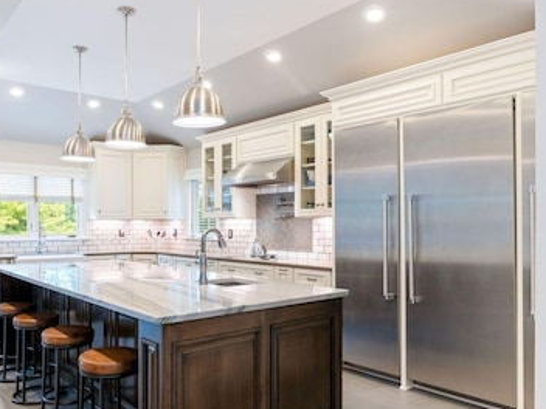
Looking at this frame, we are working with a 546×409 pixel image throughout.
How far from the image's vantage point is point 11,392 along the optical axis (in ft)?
11.7

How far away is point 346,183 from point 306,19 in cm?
144

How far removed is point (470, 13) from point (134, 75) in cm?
342

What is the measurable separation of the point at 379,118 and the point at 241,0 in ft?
4.95

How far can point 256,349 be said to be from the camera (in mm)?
2473

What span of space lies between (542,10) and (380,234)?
269 cm

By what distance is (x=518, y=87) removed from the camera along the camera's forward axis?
354 cm

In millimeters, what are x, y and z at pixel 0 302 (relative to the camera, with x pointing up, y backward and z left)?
(-898, -4117, 2480)

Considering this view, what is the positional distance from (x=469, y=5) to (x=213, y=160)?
3.74 m

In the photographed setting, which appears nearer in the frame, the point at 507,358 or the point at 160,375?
the point at 160,375

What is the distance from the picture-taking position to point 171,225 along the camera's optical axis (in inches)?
304

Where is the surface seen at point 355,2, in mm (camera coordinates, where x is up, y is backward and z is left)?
(1527, -3814, -604)

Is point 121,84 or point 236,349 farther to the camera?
point 121,84

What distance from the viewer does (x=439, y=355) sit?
153 inches

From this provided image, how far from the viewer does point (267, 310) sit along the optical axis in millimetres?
2535

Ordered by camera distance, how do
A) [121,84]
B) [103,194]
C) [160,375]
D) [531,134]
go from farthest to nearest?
[103,194]
[121,84]
[531,134]
[160,375]

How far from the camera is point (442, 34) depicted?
3.90 metres

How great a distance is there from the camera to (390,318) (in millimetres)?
4156

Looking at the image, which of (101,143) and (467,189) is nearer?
(467,189)

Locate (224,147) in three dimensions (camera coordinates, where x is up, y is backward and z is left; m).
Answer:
(0.73, -6.23, 0.65)

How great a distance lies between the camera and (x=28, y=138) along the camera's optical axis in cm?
645

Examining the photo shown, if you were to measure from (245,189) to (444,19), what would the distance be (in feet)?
9.98

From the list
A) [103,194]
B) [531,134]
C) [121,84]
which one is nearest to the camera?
[531,134]
